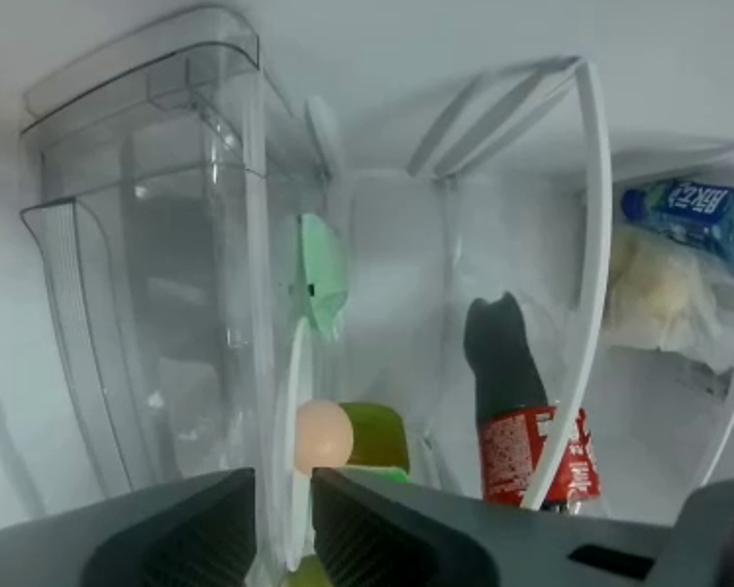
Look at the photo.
Can you tell how far pixel x=481, y=393 is from the camera?
Pixel x=481, y=393 has a depth from the camera of 289 millimeters.

What's the range from the camera to pixel x=515, y=183?
Along the camera's viewing axis, pixel x=515, y=183 is 395 millimeters out.

What's the distance from my viewpoint to pixel x=446, y=238?
In camera coordinates, pixel x=446, y=238 has a depth of 404 millimeters.

Please estimate how far pixel x=303, y=91 lies from pixel x=515, y=183.
In the real scene, pixel x=303, y=91 and pixel x=515, y=183 are separated by 328 millimeters, point to point.

Checking: how far is pixel x=354, y=248 from pixel x=481, y=393?
Going straight from pixel x=354, y=248 to pixel x=481, y=393 covers 234 millimeters.

Can you tell me whether pixel x=521, y=138 or pixel x=299, y=52 is closer to the camera?
Out of pixel x=521, y=138 and pixel x=299, y=52, closest to the camera is pixel x=299, y=52.

Who's farther from the camera here, pixel x=354, y=248 or pixel x=303, y=91?
Depth comparison of pixel x=354, y=248 and pixel x=303, y=91: the farther is pixel x=354, y=248.

Distance of pixel x=446, y=238 relative to pixel x=521, y=138?
Pixel x=521, y=138 and pixel x=446, y=238 are 169 millimeters apart.

